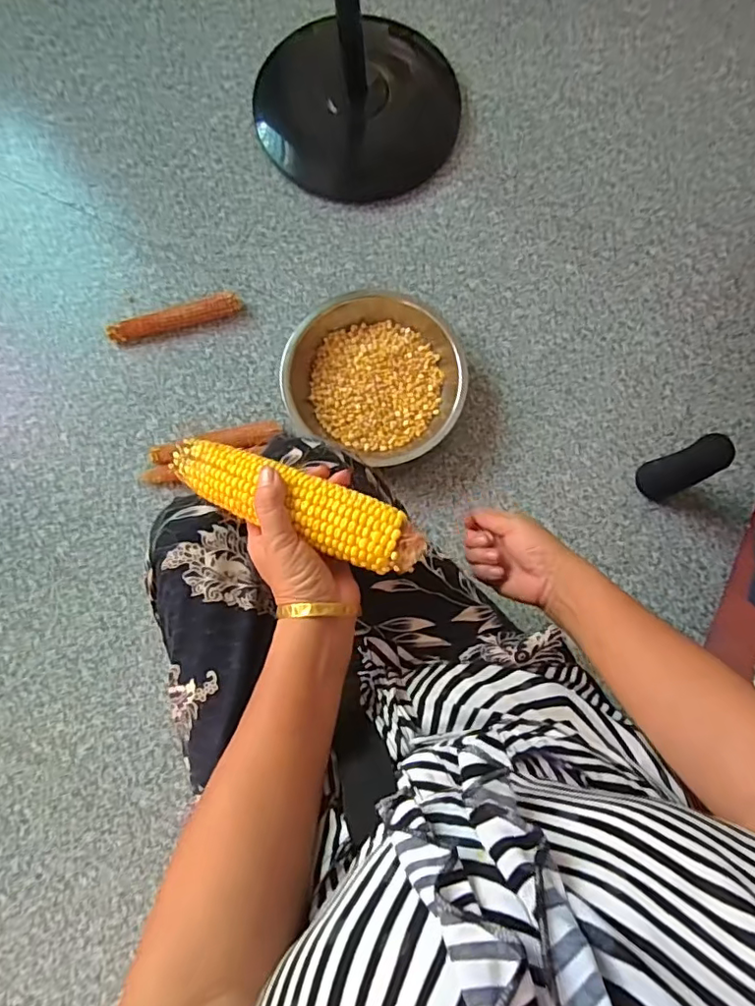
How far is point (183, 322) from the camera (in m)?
0.917
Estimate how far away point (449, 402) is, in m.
0.853
